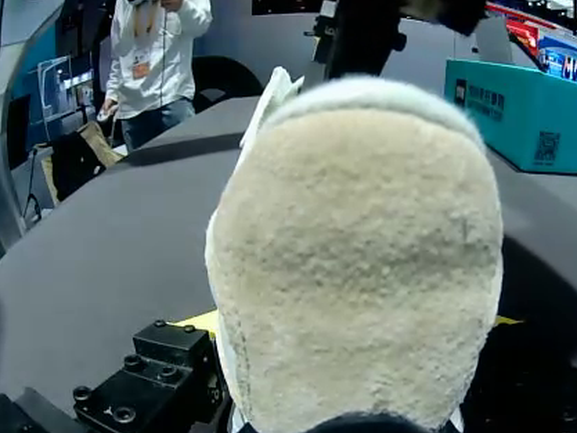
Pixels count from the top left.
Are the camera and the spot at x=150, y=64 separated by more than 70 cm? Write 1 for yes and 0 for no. 1
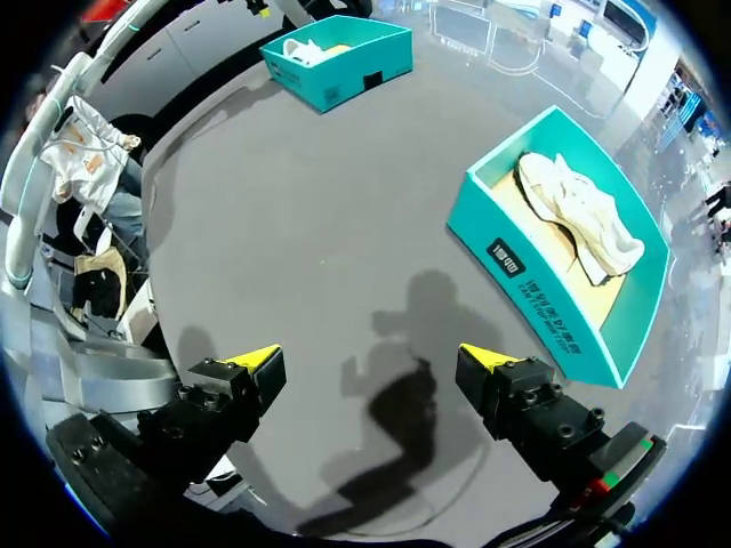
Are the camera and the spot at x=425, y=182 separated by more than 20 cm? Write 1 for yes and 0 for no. 1
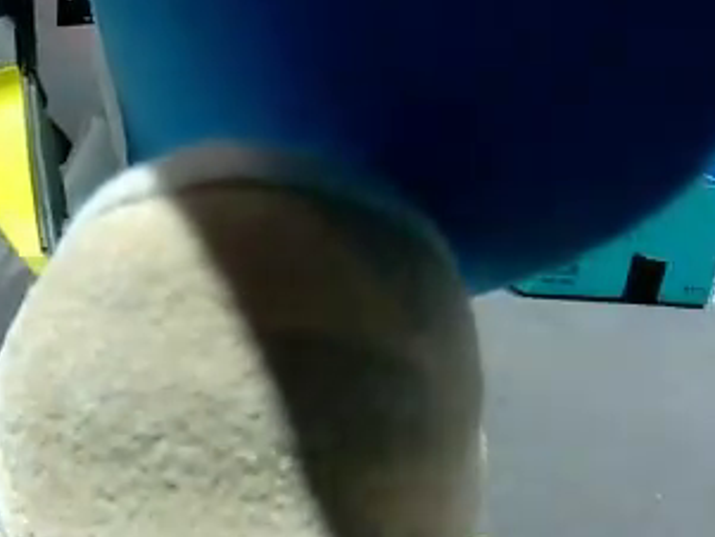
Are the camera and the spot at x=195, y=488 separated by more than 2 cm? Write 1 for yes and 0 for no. 1
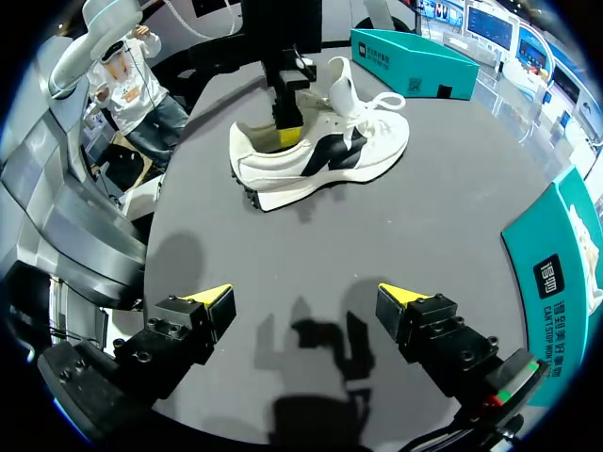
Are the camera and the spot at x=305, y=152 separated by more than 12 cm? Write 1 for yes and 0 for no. 1
